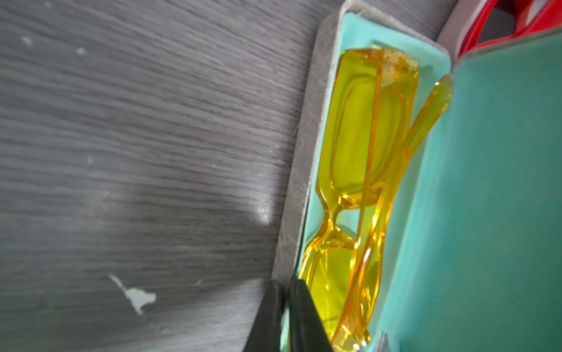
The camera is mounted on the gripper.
Query: Find the distance between the point at [123, 29] and the point at [227, 200]. In centimetres, please.
Result: 6.0cm
Query: What depth does the camera see the point at [427, 171] at? In centimetres, please.
Result: 11.4cm
Query: Tell me the distance between the point at [283, 306] and the point at [427, 171]. In centimetres, please.
Result: 9.5cm
Query: How far away from the viewer does the point at [123, 29] sit? In centimetres, please.
Result: 6.1cm
